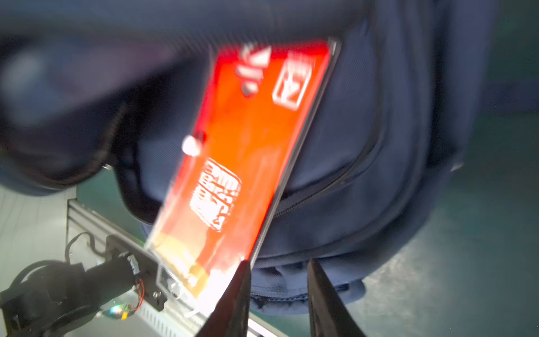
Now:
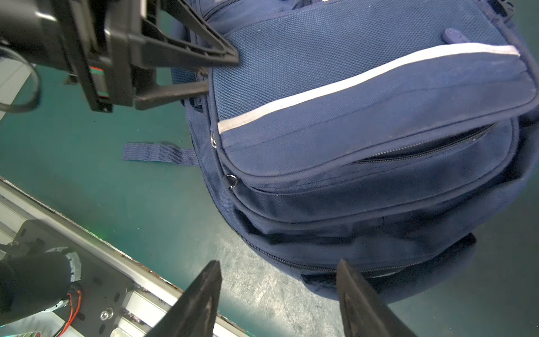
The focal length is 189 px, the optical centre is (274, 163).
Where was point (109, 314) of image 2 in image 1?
[158, 293]
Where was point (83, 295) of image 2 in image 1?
[144, 281]
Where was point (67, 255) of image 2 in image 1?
[128, 258]
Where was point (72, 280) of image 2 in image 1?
[134, 273]
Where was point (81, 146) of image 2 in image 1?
hidden
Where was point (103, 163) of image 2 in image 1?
hidden
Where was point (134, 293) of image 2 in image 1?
[169, 277]
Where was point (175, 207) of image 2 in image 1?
hidden
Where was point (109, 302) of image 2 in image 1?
[156, 284]
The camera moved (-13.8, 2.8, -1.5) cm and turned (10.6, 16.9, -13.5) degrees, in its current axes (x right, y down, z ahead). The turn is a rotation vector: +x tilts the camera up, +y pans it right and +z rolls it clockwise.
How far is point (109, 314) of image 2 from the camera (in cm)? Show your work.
Match in image 1: (158, 293)
Lens distortion: small, but non-square pixels can throw off triangulation
Depth ≈ 23.0 cm
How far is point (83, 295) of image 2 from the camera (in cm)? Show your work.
Match in image 1: (144, 281)
Lens distortion: small, but non-square pixels can throw off triangulation
Depth ≈ 23.9 cm
